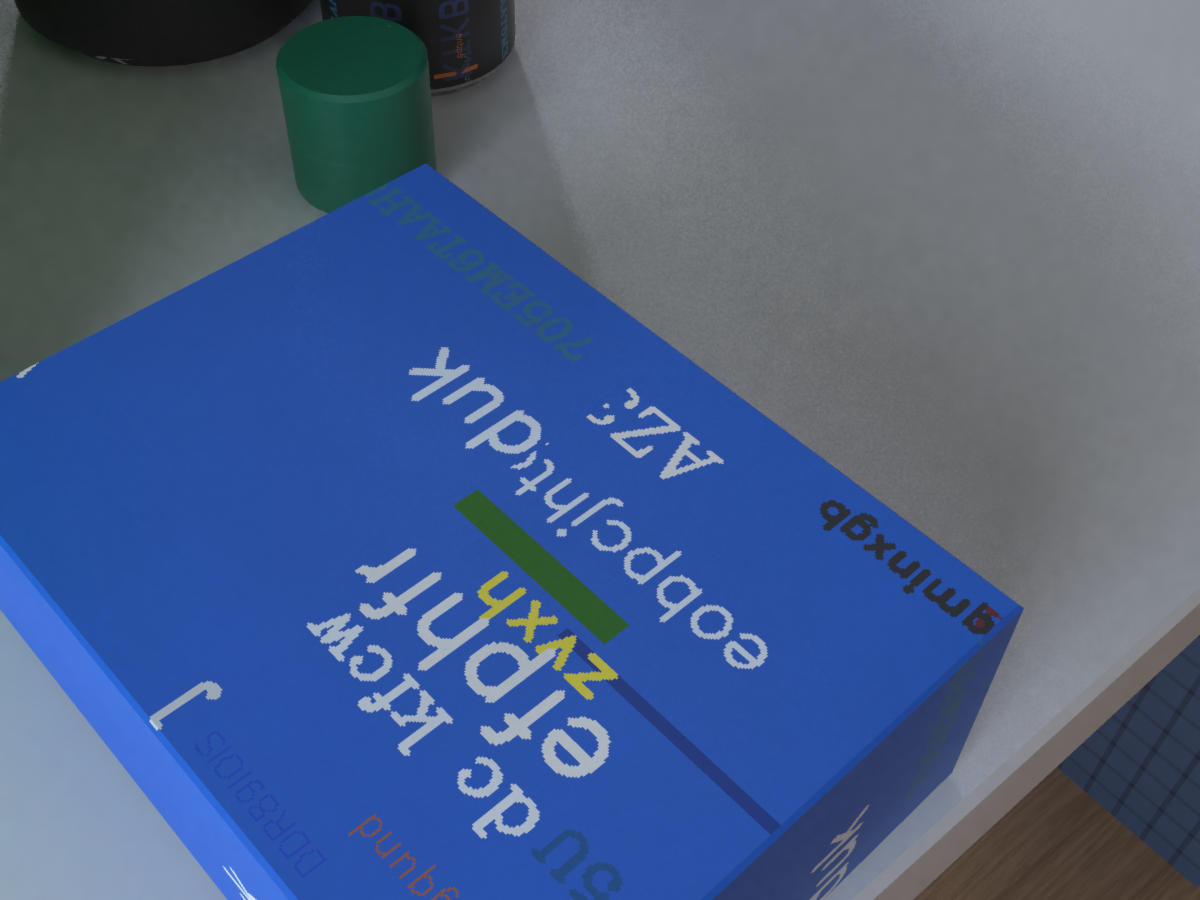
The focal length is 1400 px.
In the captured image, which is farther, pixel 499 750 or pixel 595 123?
pixel 595 123

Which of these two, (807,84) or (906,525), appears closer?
(906,525)

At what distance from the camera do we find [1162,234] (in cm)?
35.3

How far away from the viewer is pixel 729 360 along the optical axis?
0.320 m

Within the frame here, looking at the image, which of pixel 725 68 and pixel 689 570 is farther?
pixel 725 68

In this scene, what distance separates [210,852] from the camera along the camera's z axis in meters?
0.216

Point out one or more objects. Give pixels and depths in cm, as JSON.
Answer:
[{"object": "cylinder", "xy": [355, 107], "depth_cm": 32.3}]

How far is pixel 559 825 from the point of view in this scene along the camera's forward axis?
18.6 cm

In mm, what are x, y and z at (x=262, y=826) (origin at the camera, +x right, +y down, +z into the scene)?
(-45, 50, 185)

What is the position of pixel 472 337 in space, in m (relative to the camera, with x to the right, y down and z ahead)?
(-0.022, -0.020, 0.247)

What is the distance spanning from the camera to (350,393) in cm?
23.8

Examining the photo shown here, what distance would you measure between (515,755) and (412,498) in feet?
0.160

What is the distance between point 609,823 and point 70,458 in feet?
0.351

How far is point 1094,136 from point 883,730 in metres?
0.240

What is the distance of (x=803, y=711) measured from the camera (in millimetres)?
199

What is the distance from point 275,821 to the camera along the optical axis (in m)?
0.186

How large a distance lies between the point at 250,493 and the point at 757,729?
0.088 m

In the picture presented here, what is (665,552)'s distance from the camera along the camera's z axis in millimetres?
217
